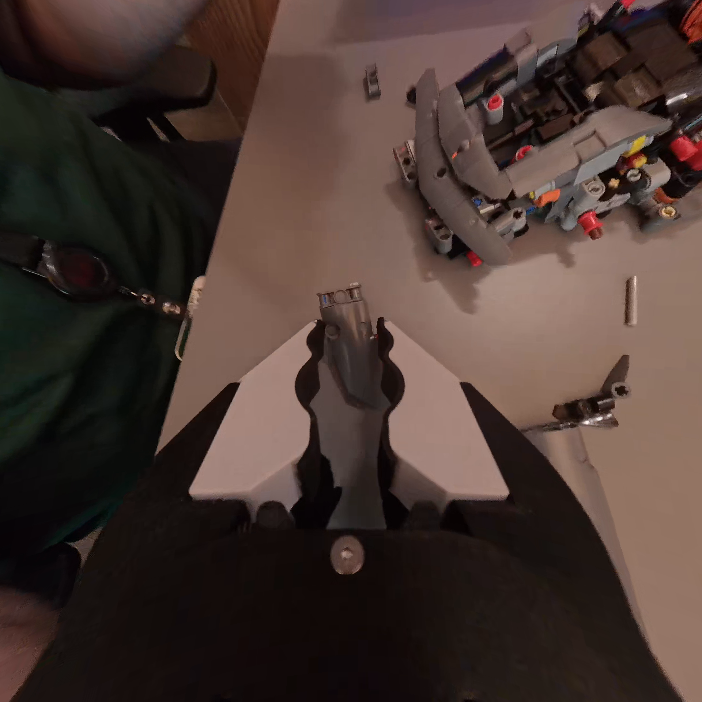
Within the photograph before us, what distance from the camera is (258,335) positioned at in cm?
18.2

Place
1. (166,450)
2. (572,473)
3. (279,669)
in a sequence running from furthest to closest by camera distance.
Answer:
1. (572,473)
2. (166,450)
3. (279,669)

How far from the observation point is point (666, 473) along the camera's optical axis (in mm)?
124

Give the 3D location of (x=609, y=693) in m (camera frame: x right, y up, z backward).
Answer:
(0.032, -0.043, -0.037)

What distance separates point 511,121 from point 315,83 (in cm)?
14.9

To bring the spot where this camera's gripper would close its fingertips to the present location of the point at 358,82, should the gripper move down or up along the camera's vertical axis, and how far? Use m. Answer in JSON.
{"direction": "up", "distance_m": 0.174}

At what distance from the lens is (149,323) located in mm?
197

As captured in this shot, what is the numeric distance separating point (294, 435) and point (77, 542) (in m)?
0.328

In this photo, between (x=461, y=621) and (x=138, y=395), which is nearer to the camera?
(x=461, y=621)

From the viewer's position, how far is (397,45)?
20.6 centimetres

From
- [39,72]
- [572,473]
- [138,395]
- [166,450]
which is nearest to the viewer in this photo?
[166,450]

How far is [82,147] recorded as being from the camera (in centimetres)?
17.5

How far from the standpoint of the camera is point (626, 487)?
0.415 feet

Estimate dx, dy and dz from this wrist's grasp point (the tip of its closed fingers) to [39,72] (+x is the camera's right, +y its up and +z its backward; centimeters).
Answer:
(-27.2, 22.9, -10.5)

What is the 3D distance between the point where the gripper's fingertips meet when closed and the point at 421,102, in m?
0.121

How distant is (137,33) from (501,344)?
0.357 metres

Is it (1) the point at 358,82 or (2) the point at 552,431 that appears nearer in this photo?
(2) the point at 552,431

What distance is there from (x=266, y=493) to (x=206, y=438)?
22mm

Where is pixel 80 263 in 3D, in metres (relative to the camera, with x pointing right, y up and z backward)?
(-0.146, 0.047, -0.159)

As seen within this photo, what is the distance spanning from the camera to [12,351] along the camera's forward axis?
14.0cm

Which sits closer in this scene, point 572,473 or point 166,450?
point 166,450

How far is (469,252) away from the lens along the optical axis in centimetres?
15.8

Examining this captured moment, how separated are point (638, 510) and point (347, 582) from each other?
147 mm

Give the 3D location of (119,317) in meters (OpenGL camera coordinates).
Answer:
(-0.140, 0.020, -0.178)

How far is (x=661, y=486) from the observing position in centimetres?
12.4

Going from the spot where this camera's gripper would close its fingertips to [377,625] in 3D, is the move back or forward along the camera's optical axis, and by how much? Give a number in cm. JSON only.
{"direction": "back", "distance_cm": 11.1}

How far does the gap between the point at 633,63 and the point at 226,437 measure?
0.209 metres
